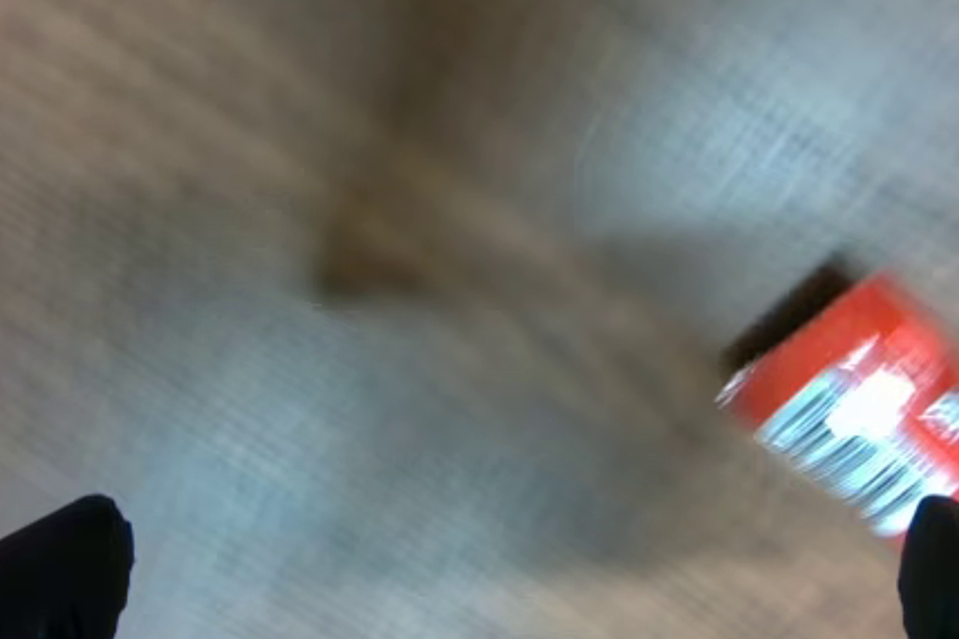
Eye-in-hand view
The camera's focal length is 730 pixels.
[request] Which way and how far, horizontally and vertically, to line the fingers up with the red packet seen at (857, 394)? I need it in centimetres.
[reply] right by 6.1 cm and up by 0.0 cm
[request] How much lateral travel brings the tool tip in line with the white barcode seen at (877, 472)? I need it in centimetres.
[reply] right by 6.7 cm
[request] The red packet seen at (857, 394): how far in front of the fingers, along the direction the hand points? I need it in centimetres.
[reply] 3.3 cm
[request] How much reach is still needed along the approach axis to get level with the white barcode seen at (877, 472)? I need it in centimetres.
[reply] 3.0 cm
